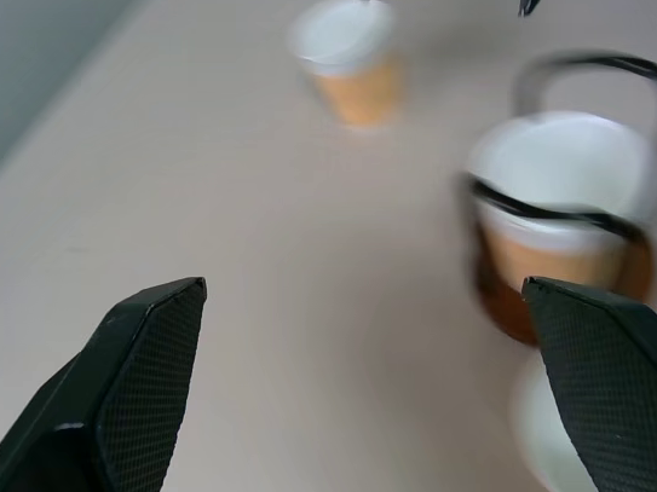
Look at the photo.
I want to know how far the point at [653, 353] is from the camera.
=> Estimated at 6.7 centimeters.
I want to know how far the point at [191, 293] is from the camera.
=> Estimated at 9.4 centimeters.
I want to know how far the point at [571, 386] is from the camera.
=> Estimated at 8.6 centimeters.
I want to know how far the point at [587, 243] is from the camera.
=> Estimated at 20.3 centimeters.
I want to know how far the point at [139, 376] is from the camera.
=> Estimated at 6.7 centimeters.
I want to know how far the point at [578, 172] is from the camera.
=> Estimated at 21.8 centimeters.
